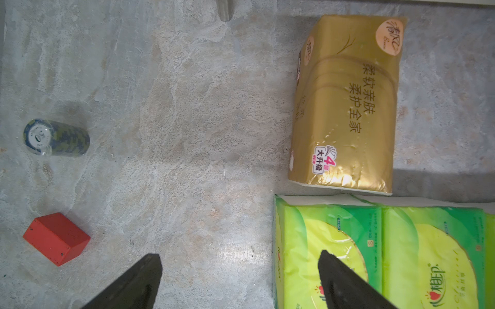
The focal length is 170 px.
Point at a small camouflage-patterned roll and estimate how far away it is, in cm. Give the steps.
Location: (57, 138)
Endpoints: (54, 155), (58, 122)
Apparent span = sqrt((58 - 54)**2 + (155 - 122)**2) = 33 px
Real span ~ 3.7 cm
Distance = focal length * real span / apparent span = 170 * 3.7 / 33 = 19.1 cm
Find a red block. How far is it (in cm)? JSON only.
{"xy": [56, 238], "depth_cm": 20.8}
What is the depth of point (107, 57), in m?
0.237
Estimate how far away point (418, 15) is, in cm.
22.6
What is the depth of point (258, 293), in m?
0.227
